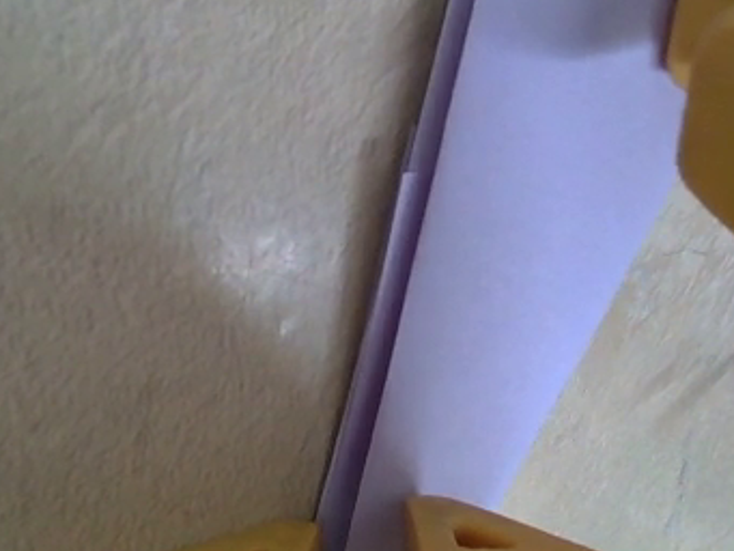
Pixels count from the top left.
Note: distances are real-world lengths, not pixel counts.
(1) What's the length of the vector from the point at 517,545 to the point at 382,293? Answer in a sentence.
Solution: Between the point at 517,545 and the point at 382,293, the distance is 27 mm.
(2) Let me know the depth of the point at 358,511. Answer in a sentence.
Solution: The point at 358,511 lies at roughly 94 mm from the camera.
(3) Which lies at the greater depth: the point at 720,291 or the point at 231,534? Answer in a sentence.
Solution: Ranking the point at 720,291 and the point at 231,534 by depth, the farther comes out as the point at 720,291.
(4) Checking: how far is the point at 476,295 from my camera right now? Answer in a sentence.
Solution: The camera is separated from the point at 476,295 by 93 mm.
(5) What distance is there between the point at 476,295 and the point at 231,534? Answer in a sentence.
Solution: The vector from the point at 476,295 to the point at 231,534 has a length of 36 mm.
